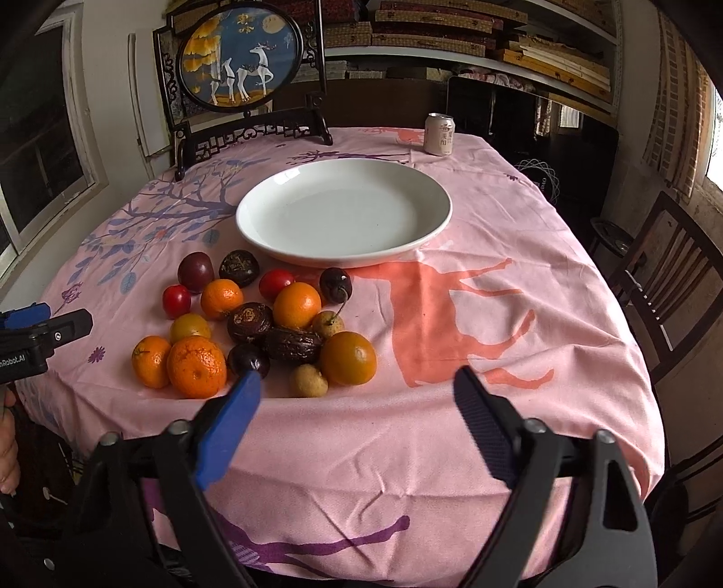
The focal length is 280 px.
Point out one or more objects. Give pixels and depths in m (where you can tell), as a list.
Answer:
- drink can (438,135): 0.495 m
- black stand (240,68)
- empty white plate (289,249)
- wooden chair (669,281)

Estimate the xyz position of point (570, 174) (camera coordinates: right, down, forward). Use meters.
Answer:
(1.103, -0.627, 1.029)

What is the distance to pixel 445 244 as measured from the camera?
11.53 inches

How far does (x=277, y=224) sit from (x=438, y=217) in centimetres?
19.1

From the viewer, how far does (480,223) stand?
32.3cm

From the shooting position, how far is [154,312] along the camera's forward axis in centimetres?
23.3

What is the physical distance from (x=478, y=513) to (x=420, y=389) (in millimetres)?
95

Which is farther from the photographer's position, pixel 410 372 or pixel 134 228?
pixel 134 228

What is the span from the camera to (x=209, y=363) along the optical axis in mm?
163

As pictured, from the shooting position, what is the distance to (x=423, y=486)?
0.418 ft

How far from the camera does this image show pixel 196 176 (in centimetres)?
51.5

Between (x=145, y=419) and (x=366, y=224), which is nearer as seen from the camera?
(x=145, y=419)

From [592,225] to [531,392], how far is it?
51.31 inches

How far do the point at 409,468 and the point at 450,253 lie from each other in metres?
0.216

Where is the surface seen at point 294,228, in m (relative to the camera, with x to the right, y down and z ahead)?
(-0.074, -0.078, 0.314)

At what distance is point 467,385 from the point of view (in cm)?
9.5

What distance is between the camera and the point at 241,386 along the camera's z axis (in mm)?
95

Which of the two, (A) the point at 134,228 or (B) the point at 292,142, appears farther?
(B) the point at 292,142
